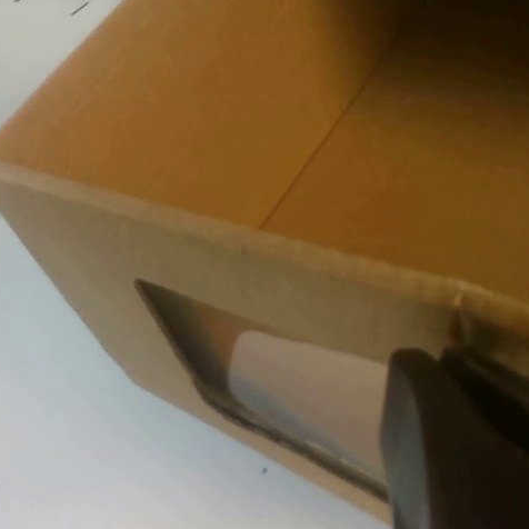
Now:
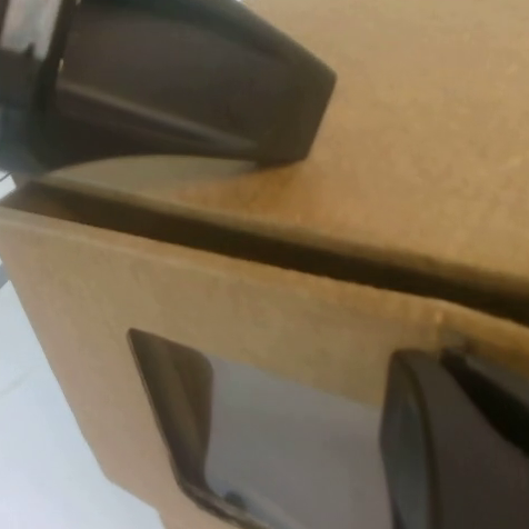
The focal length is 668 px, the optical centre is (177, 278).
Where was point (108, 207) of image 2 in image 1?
out of view
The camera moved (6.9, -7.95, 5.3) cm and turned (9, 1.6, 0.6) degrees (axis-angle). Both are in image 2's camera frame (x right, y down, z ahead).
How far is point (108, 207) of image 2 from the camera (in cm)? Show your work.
Same point in image 1: out of view, so can't triangulate
Estimated depth: about 18.2 cm
